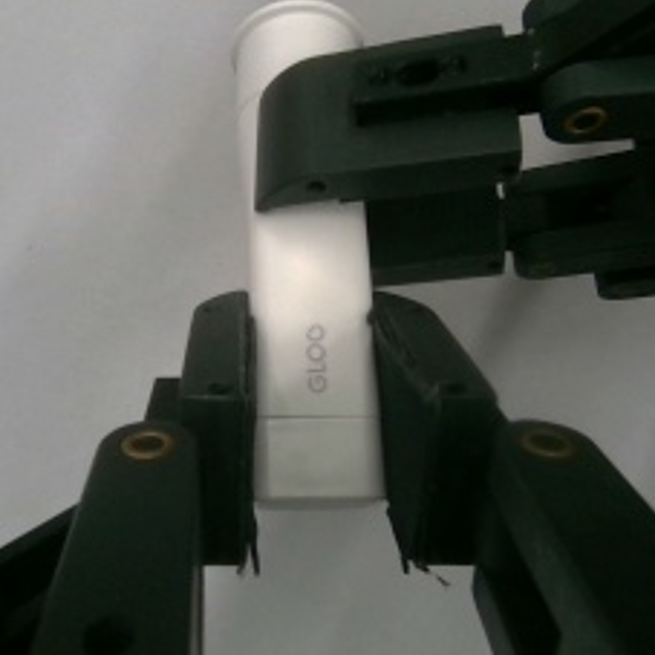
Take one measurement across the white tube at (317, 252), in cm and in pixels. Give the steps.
True size ≈ 1.8 cm
Edges: (252, 255), (368, 250)
Size in the image = √((368 - 252)² + (255 - 250)²) = 116 px
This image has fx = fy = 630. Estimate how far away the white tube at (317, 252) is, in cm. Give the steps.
Depth = focal length · true size / size in the image = 630 · 1.8 / 116 = 9.8 cm
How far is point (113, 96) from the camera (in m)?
0.214
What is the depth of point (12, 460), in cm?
18.2
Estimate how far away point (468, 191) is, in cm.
11.5
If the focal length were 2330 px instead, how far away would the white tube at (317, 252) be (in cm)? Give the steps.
Depth = focal length · true size / size in the image = 2330 · 1.8 / 116 = 36.2 cm
